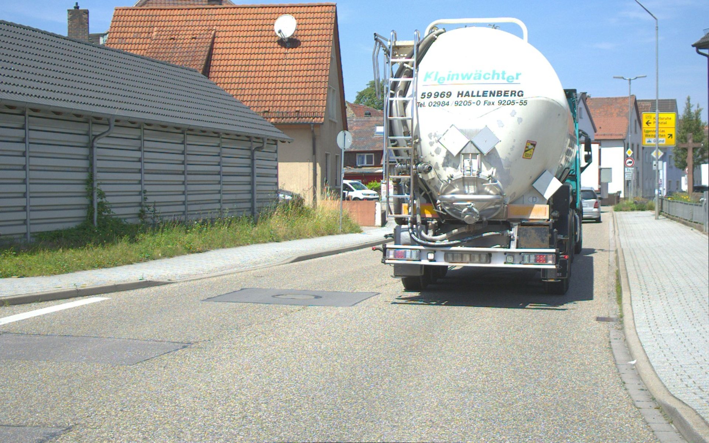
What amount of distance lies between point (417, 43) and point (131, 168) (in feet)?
39.9

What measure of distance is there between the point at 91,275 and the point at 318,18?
32.7 meters

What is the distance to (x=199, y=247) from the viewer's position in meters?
27.6

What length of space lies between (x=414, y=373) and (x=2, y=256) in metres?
11.5

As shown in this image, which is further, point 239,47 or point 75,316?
point 239,47

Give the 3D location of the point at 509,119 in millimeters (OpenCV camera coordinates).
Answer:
(2033, -1257, 16320)

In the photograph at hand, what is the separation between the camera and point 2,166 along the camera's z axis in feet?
72.3

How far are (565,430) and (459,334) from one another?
18.9 ft

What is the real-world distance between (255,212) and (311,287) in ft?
52.8

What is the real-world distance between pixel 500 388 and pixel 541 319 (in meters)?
5.99

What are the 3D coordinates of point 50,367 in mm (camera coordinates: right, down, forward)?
(-2605, 1290, 10939)

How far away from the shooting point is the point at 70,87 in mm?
25642

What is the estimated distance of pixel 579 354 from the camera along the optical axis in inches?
501

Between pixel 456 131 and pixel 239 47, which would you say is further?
pixel 239 47

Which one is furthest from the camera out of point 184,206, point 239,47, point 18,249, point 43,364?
point 239,47

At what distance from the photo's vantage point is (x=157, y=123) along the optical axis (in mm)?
27979

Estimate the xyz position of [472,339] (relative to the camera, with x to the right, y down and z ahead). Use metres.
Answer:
(1.31, 1.32, 13.75)

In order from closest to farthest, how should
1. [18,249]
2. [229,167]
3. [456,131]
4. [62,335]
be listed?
1. [62,335]
2. [456,131]
3. [18,249]
4. [229,167]

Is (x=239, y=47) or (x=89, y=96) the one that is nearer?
(x=89, y=96)

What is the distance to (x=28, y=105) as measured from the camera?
2197 centimetres

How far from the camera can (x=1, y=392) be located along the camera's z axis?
975 cm

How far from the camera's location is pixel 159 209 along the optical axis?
94.4 ft

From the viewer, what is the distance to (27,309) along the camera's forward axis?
15.5m
